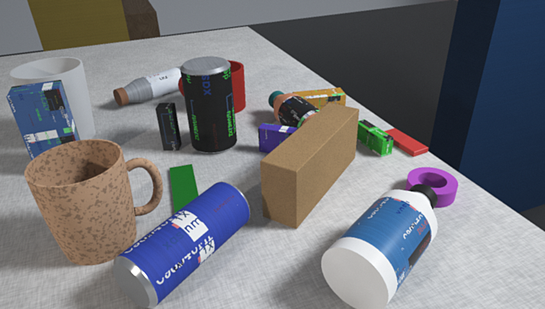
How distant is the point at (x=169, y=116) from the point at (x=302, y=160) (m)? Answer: 0.230
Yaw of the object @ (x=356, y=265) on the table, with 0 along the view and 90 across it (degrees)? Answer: 41
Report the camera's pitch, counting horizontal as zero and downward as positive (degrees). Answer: 31
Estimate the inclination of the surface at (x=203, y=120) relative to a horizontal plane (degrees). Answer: 90
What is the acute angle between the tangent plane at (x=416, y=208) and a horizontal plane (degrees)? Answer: 26
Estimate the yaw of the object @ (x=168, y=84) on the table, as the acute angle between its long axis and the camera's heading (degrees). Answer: 47
